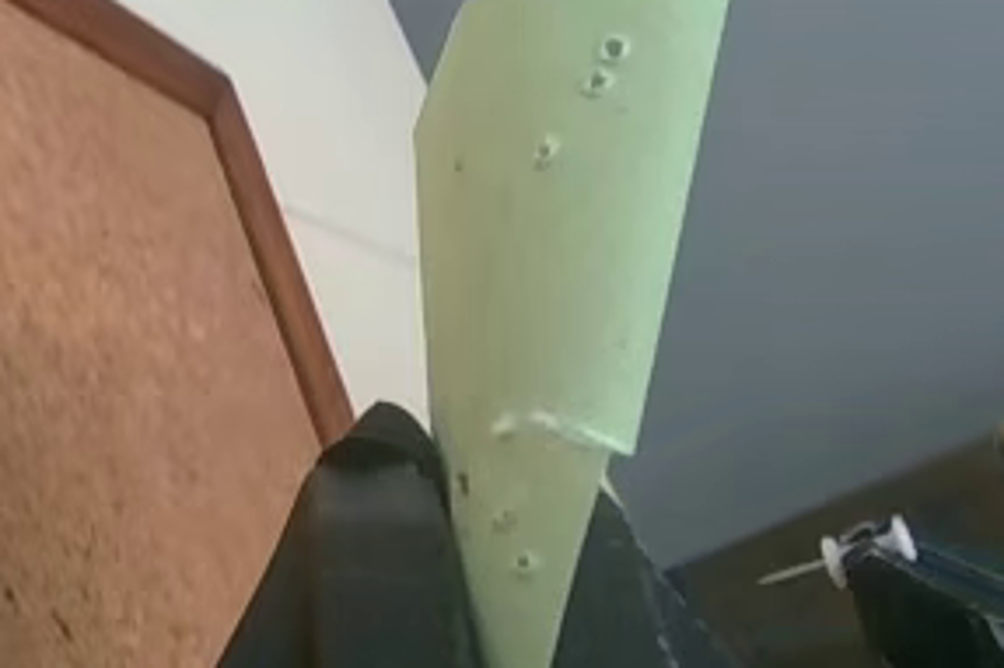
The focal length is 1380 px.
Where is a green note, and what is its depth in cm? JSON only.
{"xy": [550, 250], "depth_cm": 7.5}
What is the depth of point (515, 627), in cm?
7.0
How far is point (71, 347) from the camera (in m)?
0.213
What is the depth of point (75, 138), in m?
0.249
